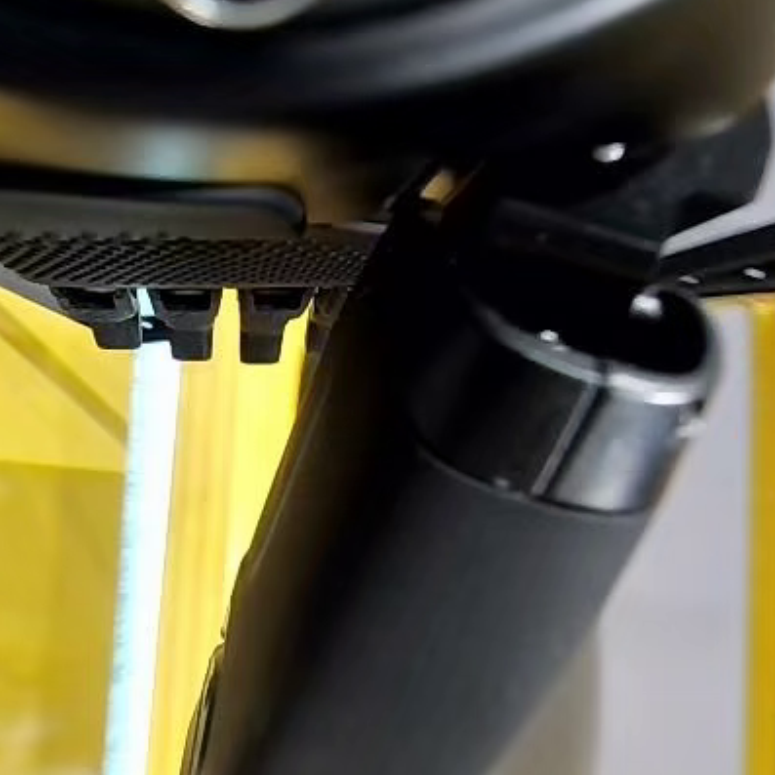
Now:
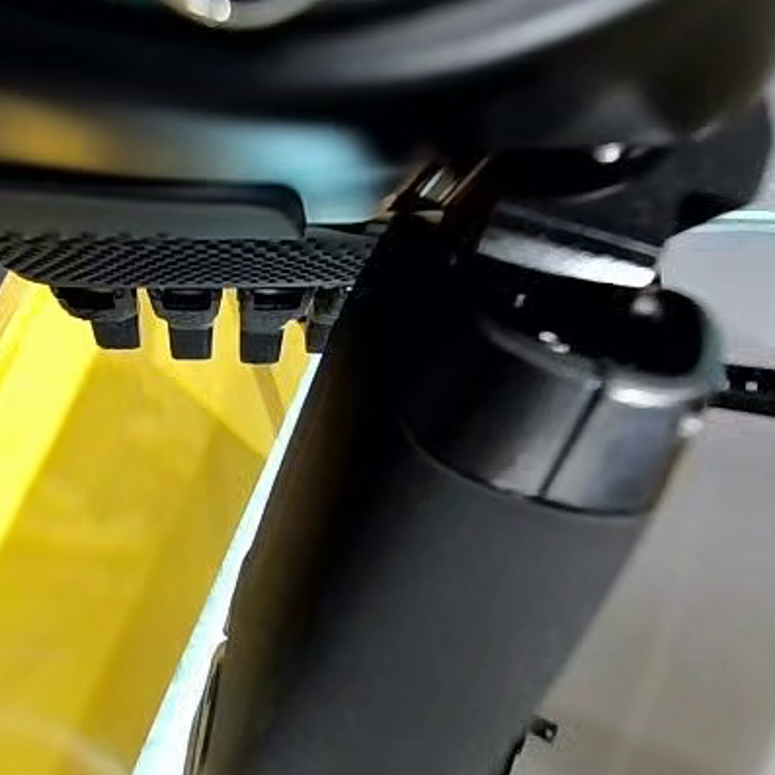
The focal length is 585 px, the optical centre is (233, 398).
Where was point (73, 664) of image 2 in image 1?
[8, 745]
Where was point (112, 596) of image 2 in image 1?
[22, 670]
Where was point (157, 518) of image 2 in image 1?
[38, 581]
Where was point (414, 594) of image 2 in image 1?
on the gripper
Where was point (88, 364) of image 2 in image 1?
out of view
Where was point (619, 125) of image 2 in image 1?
on the gripper
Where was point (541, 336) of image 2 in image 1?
on the gripper
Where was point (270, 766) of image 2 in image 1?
on the gripper
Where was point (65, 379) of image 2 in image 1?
out of view
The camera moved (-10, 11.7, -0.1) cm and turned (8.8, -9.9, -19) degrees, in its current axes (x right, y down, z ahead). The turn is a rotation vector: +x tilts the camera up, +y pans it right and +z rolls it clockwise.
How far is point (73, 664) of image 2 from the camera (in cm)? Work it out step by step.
Same point in image 1: (8, 745)
Lens distortion: small
With the camera's turn undone = (8, 745) rotated by (-8.8, 9.9, 19) degrees = (-15, 765)
Disparity in y = 765 − 664 = 101 px
Pixels from centre = 765 − 398 = 367 px
Depth = (focal length × move down − pixels from centre × move ahead) ÷ disparity = (585 × 11.7 − 367 × (-0.1)) ÷ 101 = (6844.5 − (-36.7)) ÷ 101 = 6881.2 ÷ 101 = 68.1 cm
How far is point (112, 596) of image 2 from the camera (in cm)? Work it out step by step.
Same point in image 1: (22, 670)
Lens distortion: small
With the camera's turn undone = (22, 670) rotated by (-8.8, 9.9, 19) degrees = (26, 695)
Disparity in y = 695 − 596 = 99 px
Pixels from centre = 695 − 398 = 297 px
Depth = (focal length × move down − pixels from centre × move ahead) ÷ disparity = (585 × 11.7 − 297 × (-0.1)) ÷ 99 = (6844.5 − (-29.7)) ÷ 99 = 6874.2 ÷ 99 = 69.4 cm
